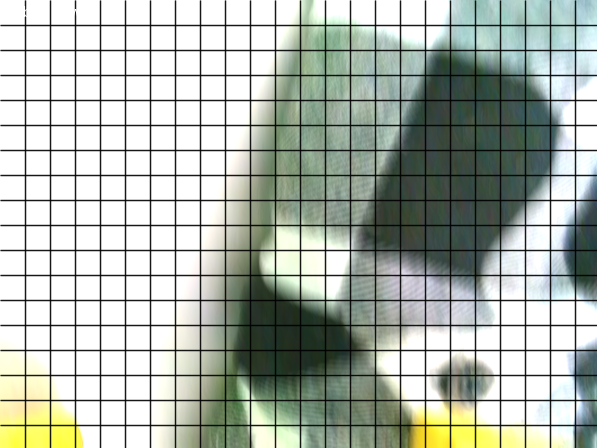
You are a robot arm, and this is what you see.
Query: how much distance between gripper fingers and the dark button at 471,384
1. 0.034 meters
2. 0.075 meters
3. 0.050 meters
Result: 3
